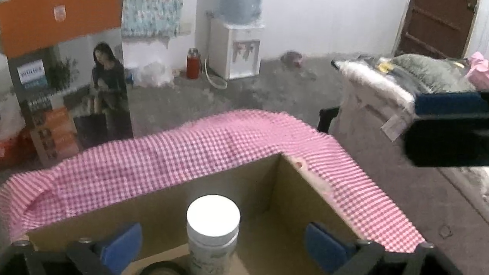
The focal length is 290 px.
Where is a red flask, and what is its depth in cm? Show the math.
Location: (193, 63)
Opposite edges: (192, 79), (194, 48)
Span in the image = √((194 - 192)² + (79 - 48)²) = 31 px
True span ≈ 19.1 cm
Depth = focal length · true span / span in the image = 290 · 19.1 / 31 = 178.7 cm
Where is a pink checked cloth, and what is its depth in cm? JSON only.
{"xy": [183, 157], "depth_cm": 47.5}
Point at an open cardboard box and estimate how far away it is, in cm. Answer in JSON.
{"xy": [299, 203], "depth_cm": 33.3}
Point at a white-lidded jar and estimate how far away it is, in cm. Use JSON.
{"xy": [214, 238], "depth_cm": 25.9}
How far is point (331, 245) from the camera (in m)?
0.116
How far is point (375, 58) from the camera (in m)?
0.786
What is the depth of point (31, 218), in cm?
35.2
